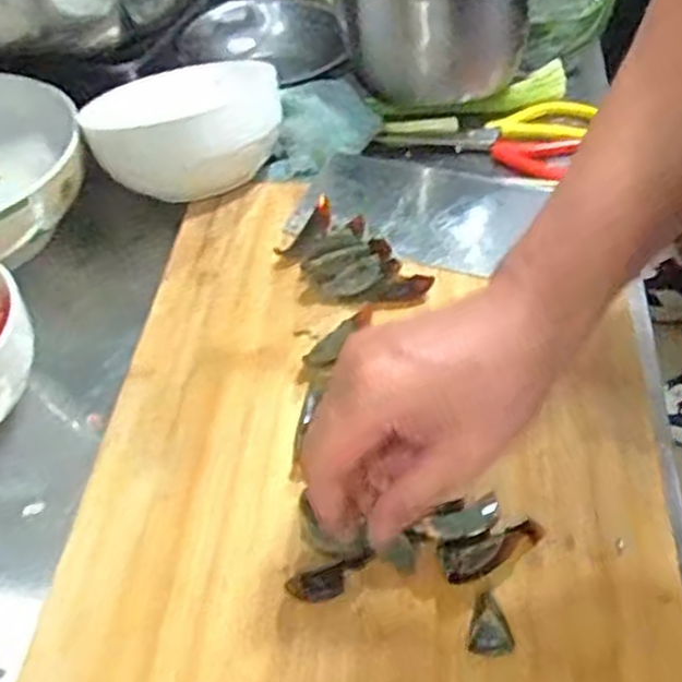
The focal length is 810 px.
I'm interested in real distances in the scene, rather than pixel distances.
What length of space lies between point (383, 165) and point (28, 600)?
41.6 centimetres

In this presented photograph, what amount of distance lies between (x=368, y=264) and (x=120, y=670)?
0.933 feet

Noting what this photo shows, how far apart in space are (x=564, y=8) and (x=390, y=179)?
0.841 ft

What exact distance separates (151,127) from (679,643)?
1.529ft

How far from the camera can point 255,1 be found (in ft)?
2.710

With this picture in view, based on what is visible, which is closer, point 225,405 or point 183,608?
point 183,608

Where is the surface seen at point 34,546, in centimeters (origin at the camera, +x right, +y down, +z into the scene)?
(-21.3, 14.5, 59.5)

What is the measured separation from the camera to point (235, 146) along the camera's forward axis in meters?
0.606

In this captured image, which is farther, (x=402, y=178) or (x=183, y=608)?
(x=402, y=178)

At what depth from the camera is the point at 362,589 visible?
396 mm

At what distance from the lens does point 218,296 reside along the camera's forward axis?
1.850 feet

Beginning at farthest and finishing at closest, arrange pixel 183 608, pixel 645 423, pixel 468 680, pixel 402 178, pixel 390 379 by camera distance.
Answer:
pixel 402 178
pixel 645 423
pixel 183 608
pixel 468 680
pixel 390 379

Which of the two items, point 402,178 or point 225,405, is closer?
point 225,405

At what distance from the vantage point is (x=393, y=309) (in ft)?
1.744

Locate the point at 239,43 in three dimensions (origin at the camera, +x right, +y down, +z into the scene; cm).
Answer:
(-9.7, -29.2, 83.2)

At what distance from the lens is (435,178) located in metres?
0.645

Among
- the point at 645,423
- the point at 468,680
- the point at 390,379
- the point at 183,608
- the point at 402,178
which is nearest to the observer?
the point at 390,379

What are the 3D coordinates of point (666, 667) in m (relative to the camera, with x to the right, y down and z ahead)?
(0.154, 0.155, 0.365)

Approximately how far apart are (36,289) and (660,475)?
463 millimetres

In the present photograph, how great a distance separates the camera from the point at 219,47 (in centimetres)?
82.9

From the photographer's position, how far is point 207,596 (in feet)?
1.348

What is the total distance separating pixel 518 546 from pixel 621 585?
0.181 ft

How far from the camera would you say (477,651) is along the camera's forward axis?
0.367 metres
